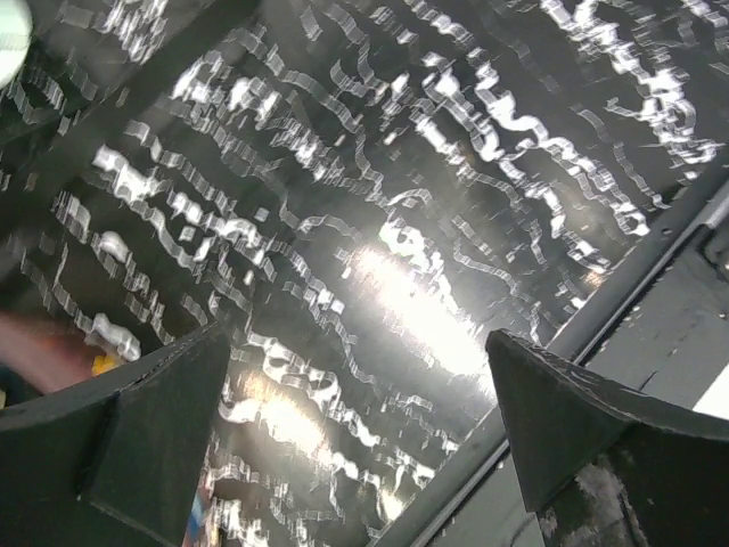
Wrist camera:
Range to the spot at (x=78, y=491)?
I'd say 2.7 in.
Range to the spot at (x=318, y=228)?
I'd say 16.5 in.
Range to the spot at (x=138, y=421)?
I'd say 3.5 in.
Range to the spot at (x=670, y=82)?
I'd say 18.6 in.
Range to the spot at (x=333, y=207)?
I'd say 16.6 in.
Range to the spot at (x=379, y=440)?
I'd say 16.6 in.
